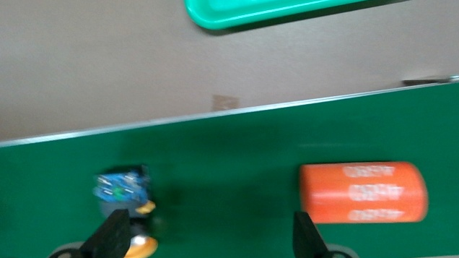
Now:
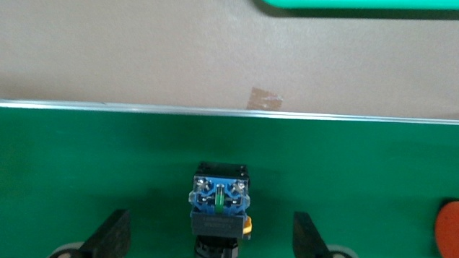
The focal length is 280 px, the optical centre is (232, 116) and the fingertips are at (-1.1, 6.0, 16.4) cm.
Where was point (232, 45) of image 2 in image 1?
[189, 65]
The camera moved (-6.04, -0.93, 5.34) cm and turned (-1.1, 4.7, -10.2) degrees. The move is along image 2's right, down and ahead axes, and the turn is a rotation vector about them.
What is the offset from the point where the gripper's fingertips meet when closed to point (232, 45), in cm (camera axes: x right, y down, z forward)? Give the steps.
In image 1: (189, 65)
Lens distortion: small
With the camera's turn undone = (189, 65) rotated by (1.1, -4.7, 10.2) degrees = (175, 50)
Shift in x = 175 − 232 = -57 px
Pixels from centre = 175 − 232 = -57 px
Depth = (focal length × move right − pixels from centre × move ahead) ÷ shift = (280 × (-6.04) − (-57) × 5.34) ÷ (-57) = (-1691.2 − (-304.38)) ÷ (-57) = -1386.82 ÷ (-57) = 24.3 cm
Right of the camera = (x − centre x) × depth ÷ focal length = (232 − 232) × 24.3 ÷ 280 = 0.0 cm
Down from the camera = (y − centre y) × depth ÷ focal length = (45 − 116) × 24.3 ÷ 280 = -6.2 cm
Offset = (right, down, depth) − fingertips = (0.0, -6.2, 24.3) − (-1.1, 6.0, 16.4) = (1.1, -12.2, 7.9) cm
Between the fingers? no
